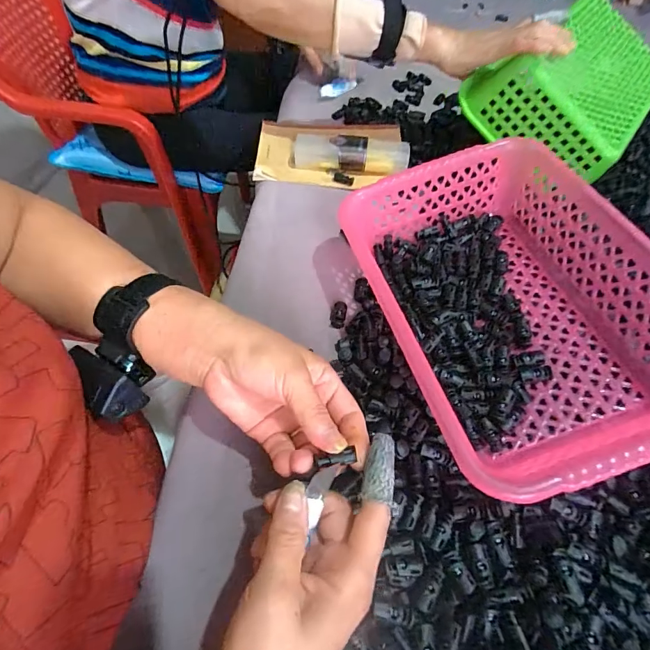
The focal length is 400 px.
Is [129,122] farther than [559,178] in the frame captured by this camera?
Yes

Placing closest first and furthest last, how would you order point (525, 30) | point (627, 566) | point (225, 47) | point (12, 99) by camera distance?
point (627, 566)
point (525, 30)
point (12, 99)
point (225, 47)

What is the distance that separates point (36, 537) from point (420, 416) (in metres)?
0.262

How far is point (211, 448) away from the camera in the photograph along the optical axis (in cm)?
32.7

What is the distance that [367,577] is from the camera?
0.712 ft

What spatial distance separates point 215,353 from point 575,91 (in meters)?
0.495

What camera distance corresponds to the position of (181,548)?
0.940ft

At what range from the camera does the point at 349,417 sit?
28.4cm

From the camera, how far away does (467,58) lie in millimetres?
470

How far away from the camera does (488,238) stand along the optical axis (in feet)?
1.396

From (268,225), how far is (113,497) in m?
0.323

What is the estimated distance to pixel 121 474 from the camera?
0.288m

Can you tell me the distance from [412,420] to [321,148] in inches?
15.67

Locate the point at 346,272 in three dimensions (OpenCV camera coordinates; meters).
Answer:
(0.024, -0.058, 0.442)

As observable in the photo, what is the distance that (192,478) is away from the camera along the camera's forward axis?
0.314 metres

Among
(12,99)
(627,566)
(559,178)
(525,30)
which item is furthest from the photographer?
(12,99)

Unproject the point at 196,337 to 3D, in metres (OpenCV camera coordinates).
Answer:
(-0.088, 0.009, 0.273)

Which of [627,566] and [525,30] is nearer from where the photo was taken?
[627,566]

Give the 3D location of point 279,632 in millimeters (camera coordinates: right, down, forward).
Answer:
(-22, 151, 195)

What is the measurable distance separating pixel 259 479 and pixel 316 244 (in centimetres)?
26.6

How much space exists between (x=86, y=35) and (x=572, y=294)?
815 millimetres

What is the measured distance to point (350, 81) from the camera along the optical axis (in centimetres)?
67.6

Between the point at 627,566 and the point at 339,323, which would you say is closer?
the point at 627,566
